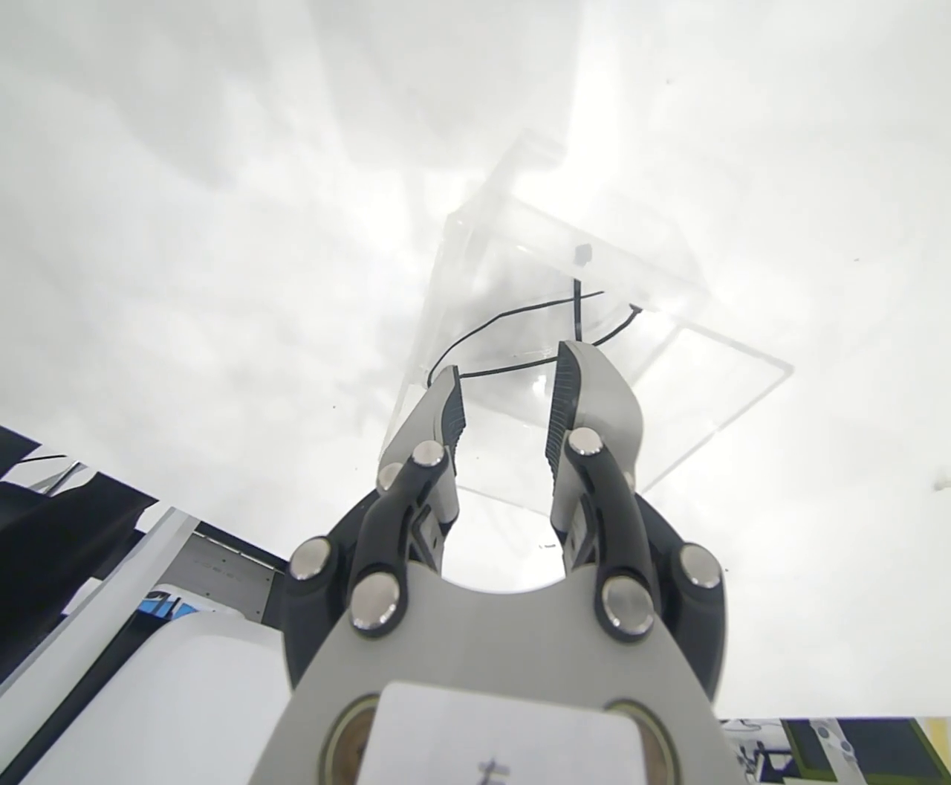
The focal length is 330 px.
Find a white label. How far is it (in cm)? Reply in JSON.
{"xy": [431, 734], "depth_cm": 4.3}
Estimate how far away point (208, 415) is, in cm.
18.0
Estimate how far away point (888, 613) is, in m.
0.240
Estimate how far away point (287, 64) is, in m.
0.092
